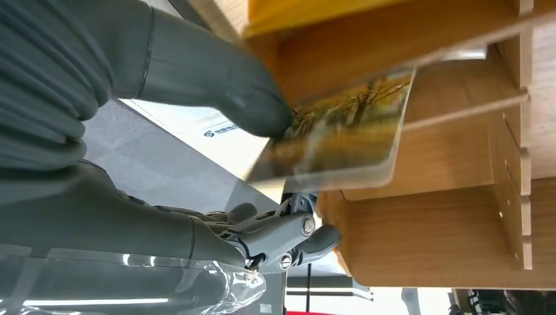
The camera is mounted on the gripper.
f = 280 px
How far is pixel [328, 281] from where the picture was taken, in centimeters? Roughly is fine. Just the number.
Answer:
480
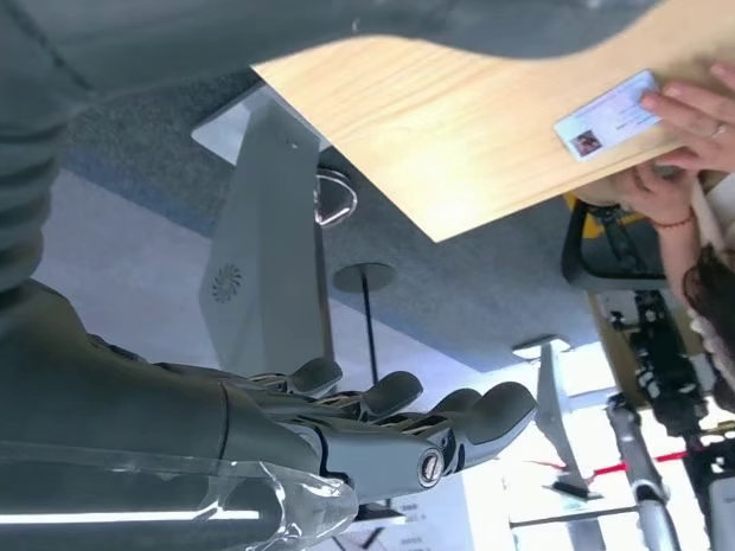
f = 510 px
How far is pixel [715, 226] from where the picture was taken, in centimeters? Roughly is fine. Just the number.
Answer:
80
